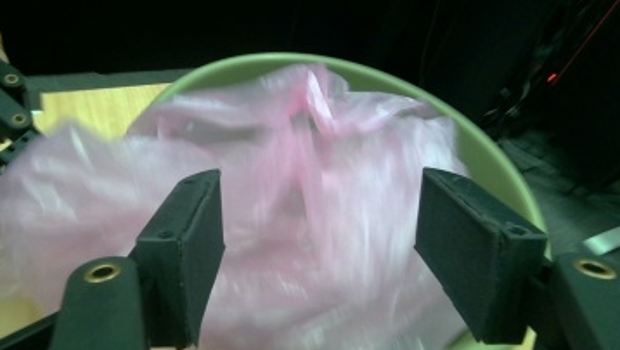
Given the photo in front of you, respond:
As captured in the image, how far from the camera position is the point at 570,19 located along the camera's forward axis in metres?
1.63

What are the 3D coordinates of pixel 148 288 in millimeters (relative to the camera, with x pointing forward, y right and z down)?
(62, -27, 19)

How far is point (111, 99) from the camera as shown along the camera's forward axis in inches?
19.08

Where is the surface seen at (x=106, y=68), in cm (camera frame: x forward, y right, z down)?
(116.4, -65.7, -34.4)

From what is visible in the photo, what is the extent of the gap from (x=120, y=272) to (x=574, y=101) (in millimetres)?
2130

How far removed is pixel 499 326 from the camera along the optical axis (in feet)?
0.26

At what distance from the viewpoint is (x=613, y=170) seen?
4.931 feet

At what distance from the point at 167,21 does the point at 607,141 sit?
171.0cm

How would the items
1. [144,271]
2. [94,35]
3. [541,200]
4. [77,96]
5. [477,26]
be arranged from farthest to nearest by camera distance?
[541,200] > [477,26] > [94,35] > [77,96] > [144,271]

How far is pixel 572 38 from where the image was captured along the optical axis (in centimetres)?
169.1

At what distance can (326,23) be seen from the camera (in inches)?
57.96

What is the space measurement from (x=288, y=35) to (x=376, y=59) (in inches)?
15.52

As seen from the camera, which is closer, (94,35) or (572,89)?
(94,35)

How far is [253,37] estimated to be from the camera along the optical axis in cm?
136.0

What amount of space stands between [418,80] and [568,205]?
84.5 centimetres

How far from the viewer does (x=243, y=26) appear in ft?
4.30

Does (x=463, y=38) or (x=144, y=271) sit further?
(x=463, y=38)
